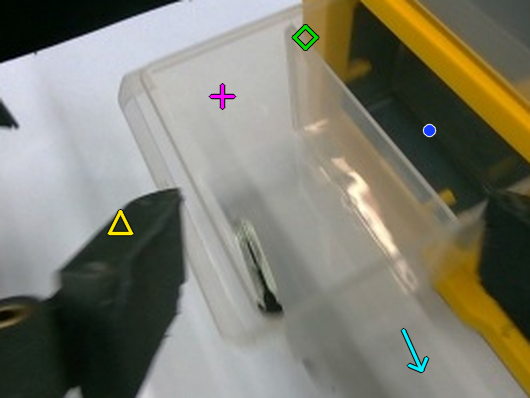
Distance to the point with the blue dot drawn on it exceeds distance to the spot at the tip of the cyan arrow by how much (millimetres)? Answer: ~42 millimetres.
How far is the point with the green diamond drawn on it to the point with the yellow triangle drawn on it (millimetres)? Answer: ~152 millimetres.
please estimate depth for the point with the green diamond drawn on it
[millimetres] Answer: ~204 millimetres.
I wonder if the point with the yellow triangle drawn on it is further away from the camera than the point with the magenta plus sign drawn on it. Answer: No.
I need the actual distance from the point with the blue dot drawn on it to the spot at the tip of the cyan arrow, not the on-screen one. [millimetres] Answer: ~129 millimetres.
